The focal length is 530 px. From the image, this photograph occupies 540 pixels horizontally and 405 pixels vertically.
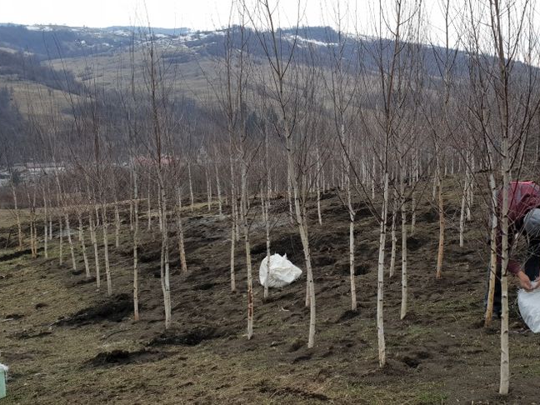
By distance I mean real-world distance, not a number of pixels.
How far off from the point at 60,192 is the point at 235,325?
989cm

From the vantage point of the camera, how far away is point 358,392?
14.5 ft

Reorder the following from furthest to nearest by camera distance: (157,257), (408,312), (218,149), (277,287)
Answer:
(218,149) > (157,257) > (277,287) > (408,312)

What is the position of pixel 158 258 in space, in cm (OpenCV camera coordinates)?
(-288, 147, 1420)

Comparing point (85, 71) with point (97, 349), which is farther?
point (85, 71)

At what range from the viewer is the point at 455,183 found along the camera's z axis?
15.0m

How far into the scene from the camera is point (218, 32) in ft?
24.7

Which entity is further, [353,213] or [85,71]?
[85,71]

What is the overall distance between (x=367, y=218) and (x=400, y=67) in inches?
290

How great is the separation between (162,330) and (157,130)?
3.06 metres

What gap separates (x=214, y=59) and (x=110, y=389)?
4903 mm

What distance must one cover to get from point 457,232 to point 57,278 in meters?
10.4

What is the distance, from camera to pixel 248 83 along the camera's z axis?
7727 millimetres

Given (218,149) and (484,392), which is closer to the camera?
(484,392)

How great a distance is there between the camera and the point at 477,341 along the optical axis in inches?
202

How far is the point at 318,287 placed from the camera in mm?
8783

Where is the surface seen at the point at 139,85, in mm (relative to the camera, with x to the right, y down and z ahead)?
(-2221, -2012, 9362)

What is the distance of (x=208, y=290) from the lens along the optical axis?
10.3 m

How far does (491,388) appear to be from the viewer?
4.00 metres

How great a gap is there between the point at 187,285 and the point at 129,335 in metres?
2.61

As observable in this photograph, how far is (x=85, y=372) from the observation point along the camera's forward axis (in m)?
6.85

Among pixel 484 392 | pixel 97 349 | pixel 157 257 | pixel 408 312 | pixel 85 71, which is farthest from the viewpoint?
pixel 157 257

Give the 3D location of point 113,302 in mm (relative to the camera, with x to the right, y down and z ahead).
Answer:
(-2995, 1941, 10580)
